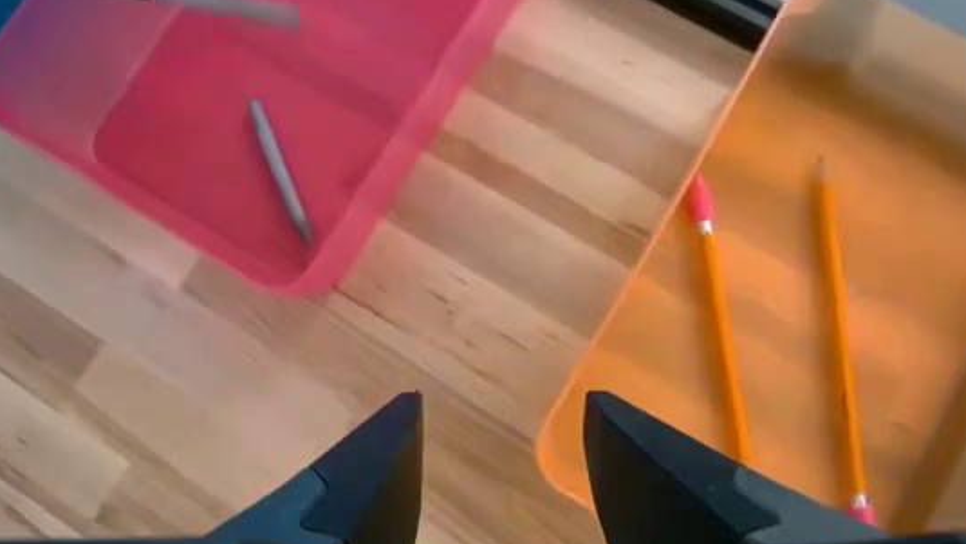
Input: After swapping the positions of the grey stick @ [266, 132] and the red eraser @ [703, 206] in an editor, which side of the red eraser @ [703, 206] is the grey stick @ [266, 132] on, right or left?
A) left B) right
Output: B) right
Input: If you scanned the image starting at its right edge, which would you reach last, the red eraser @ [703, 206] or the grey stick @ [266, 132]?
A) the grey stick B) the red eraser
Output: A) the grey stick
